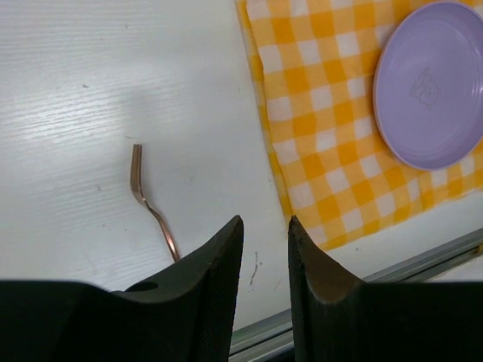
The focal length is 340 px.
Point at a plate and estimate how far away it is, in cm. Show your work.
Location: (438, 74)
Edges: (417, 167), (456, 3)
Span in the image = √((456 - 417)² + (167 - 3)²) = 169 px
True span ≈ 19.8 cm
Distance from the camera = focal length × true span / span in the image = 340 × 19.8 / 169 = 39.8 cm
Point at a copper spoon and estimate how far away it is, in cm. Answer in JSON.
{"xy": [137, 147], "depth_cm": 32.1}
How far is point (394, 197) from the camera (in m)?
0.424
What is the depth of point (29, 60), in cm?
28.0
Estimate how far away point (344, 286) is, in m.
0.075
